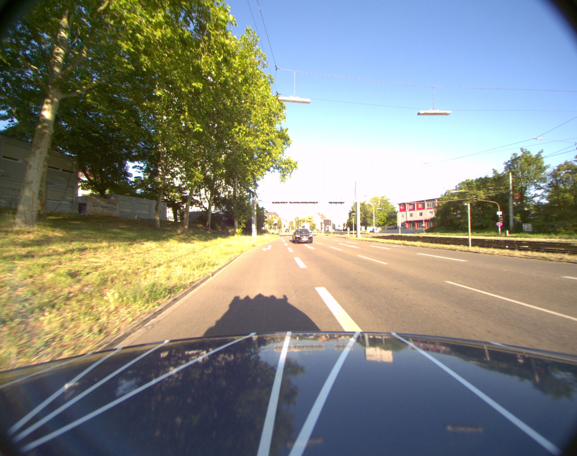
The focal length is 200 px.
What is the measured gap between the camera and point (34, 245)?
748 cm

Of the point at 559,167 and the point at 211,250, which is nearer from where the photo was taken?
the point at 211,250

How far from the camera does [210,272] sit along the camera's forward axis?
25.8ft

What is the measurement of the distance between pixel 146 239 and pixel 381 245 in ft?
62.3

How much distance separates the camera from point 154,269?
8.08 metres

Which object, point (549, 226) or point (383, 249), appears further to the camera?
point (549, 226)

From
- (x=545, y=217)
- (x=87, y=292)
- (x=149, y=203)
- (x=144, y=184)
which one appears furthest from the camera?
(x=545, y=217)

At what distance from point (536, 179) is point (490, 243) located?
3050cm

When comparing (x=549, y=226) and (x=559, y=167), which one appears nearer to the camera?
(x=559, y=167)

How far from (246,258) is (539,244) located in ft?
79.8

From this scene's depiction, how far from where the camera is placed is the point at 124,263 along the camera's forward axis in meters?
8.20

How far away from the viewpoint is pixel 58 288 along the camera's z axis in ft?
15.7

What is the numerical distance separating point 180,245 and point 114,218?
12.8 m

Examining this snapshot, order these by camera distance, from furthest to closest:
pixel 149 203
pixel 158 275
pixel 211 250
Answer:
pixel 149 203, pixel 211 250, pixel 158 275

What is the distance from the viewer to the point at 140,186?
30.1 meters

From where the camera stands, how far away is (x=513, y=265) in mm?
8400

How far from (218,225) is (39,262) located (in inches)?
1318

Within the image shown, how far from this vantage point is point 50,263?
625 cm

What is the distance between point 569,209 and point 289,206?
44.1m

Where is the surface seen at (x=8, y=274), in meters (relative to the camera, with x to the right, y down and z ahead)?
(-6.96, 1.10, 5.02)

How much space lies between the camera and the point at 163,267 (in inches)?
335

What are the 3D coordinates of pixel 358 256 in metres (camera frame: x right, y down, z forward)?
(4.00, 1.53, 11.79)

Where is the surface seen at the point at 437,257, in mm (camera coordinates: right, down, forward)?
(7900, 1448, 10813)
